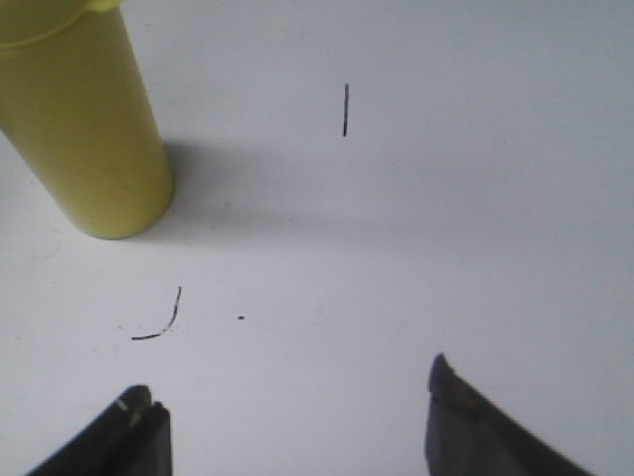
Could you estimate how far the yellow bottle seen at (48, 64) is from the camera in centimetres?
Approx. 19.5 centimetres.
The yellow bottle seen at (48, 64): left or right of the hand?
Left.
How far vertically does the yellow bottle seen at (48, 64) sit from the gripper's forward line, in the gripper's own frame in centimetres?
6.6 centimetres up.
